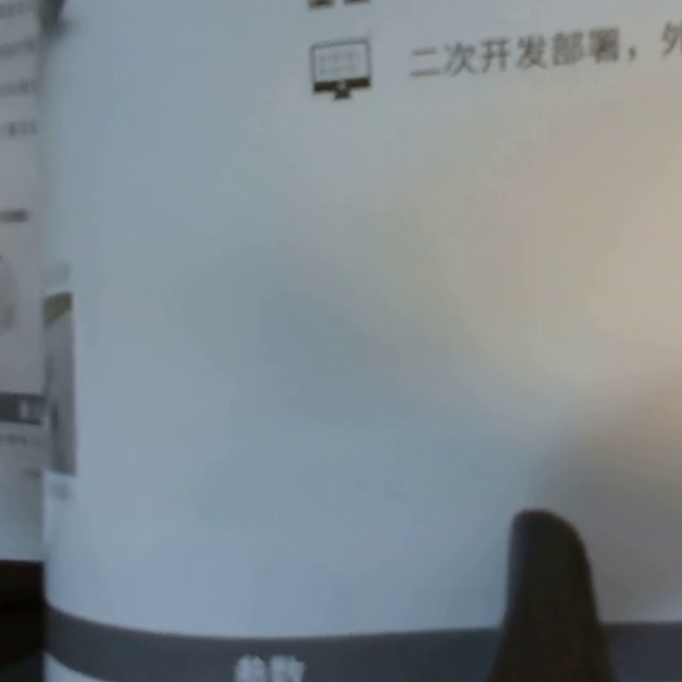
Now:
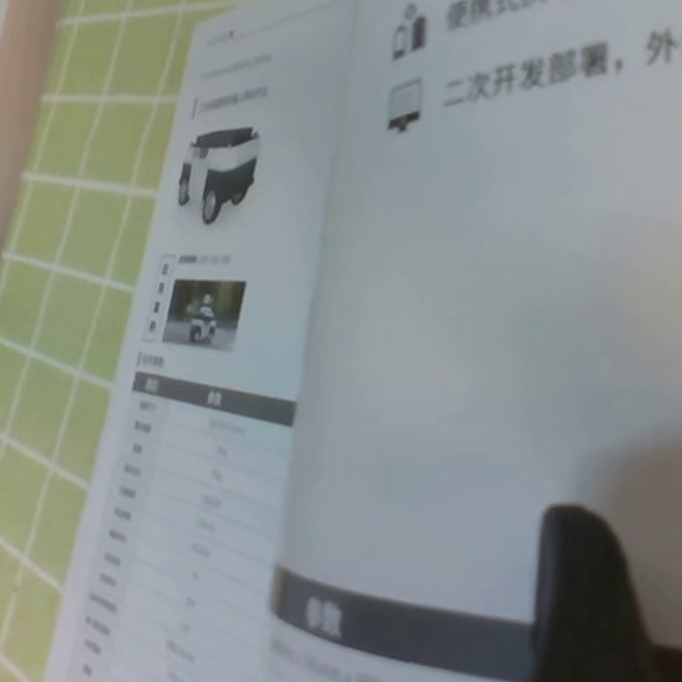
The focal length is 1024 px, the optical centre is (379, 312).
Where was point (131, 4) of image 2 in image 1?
out of view
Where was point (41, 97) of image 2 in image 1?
out of view
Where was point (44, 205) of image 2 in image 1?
out of view
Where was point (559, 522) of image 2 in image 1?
on the gripper
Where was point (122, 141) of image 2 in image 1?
out of view
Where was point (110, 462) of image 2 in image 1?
out of view
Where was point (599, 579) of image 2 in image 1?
on the gripper
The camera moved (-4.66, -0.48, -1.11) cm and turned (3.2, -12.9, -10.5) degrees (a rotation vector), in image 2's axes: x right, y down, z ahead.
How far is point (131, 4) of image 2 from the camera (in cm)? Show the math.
Same point in image 1: out of view, so can't triangulate
Estimated depth ~ 42.4 cm
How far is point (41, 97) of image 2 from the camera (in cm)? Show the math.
Same point in image 1: out of view, so can't triangulate
Estimated depth ~ 46.7 cm
